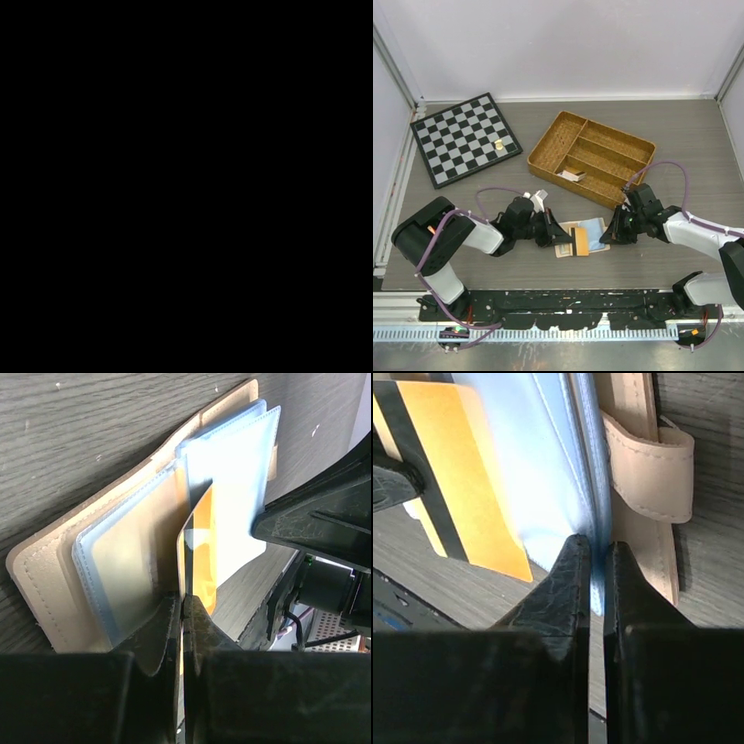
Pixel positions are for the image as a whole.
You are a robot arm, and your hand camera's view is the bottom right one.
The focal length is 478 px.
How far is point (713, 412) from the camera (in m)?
0.114
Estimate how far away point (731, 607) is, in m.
0.146
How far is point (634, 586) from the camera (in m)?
0.102
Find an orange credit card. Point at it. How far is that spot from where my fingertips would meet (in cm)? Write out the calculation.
Where the fingertips would meet: at (601, 548), depth: about 14.9 cm
Orange credit card: at (455, 472), depth: about 17.4 cm
Forward = object depth - fingertip depth = 17.4 - 14.9 = 2.5 cm
Right of the fingertips: about -5.4 cm
Down from the fingertips: about -2.5 cm
Distance = sqrt(forward^2 + right^2 + down^2) = sqrt(2.5^2 + (-5.4)^2 + (-2.5)^2) = 6.5 cm
